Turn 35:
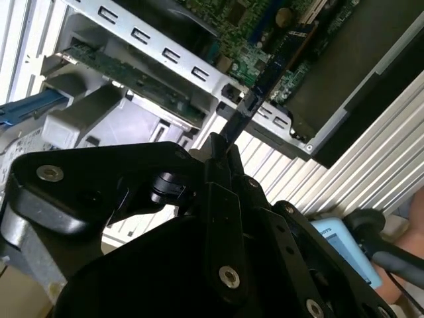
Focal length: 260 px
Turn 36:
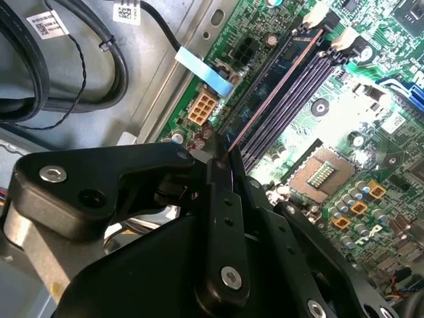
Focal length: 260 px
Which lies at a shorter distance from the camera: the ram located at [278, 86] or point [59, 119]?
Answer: The ram located at [278, 86].
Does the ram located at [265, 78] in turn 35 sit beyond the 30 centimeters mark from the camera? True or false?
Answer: False.
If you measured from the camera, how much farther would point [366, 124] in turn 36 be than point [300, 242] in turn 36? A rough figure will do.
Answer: 8 centimeters.
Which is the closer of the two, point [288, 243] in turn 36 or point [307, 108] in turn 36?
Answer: Point [288, 243] in turn 36.
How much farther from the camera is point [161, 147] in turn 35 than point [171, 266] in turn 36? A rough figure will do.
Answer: 4 centimeters.
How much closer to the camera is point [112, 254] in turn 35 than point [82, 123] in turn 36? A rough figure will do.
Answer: 12 centimeters.
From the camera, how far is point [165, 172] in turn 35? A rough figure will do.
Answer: 10 centimeters.
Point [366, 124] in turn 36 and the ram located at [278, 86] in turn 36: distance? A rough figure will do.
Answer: 7 centimeters.
